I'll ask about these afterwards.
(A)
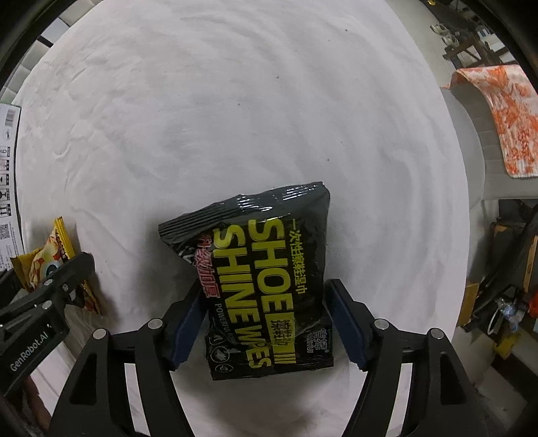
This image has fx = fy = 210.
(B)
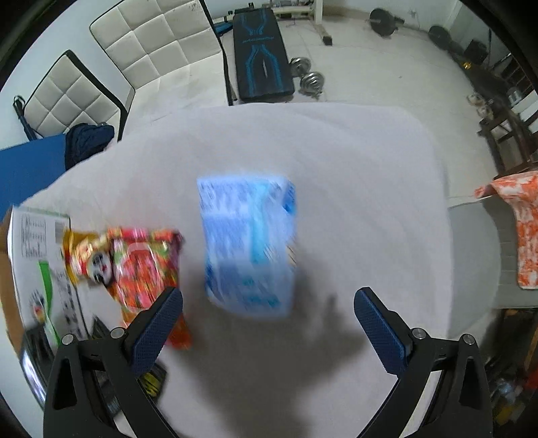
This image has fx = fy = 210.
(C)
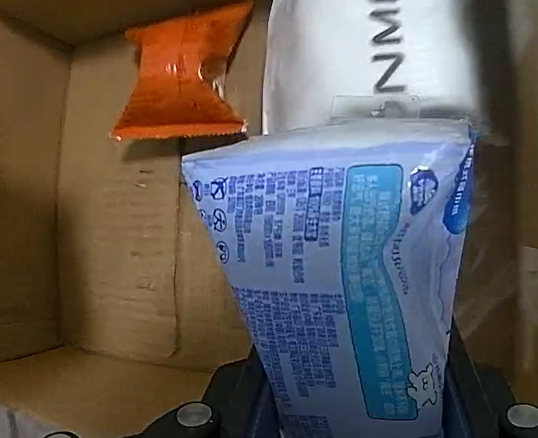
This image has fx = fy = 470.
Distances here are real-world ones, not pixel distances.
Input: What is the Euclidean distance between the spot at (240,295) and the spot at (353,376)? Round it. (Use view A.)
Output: 0.12 metres
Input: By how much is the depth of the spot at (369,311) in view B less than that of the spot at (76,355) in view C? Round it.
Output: 0.22 metres
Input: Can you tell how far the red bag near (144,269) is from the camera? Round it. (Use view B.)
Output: 0.14 metres
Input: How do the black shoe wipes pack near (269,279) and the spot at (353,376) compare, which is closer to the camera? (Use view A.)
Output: the black shoe wipes pack near (269,279)
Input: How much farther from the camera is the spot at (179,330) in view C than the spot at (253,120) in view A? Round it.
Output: 0.20 metres
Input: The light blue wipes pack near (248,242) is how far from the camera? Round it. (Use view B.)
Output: 0.12 metres
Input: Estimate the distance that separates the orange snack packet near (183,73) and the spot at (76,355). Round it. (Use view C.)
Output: 0.21 metres
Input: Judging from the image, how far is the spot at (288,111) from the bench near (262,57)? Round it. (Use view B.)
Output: 1.08 metres
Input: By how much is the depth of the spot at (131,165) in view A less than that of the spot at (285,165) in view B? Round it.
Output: 0.06 metres
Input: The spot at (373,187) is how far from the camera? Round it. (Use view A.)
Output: 0.10 metres
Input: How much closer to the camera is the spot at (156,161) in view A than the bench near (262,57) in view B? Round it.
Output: 0.76 metres
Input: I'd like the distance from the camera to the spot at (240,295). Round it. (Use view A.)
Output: 0.09 metres
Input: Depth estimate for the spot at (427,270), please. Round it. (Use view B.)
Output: 0.14 metres
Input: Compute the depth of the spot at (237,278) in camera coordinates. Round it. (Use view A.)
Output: 0.09 metres
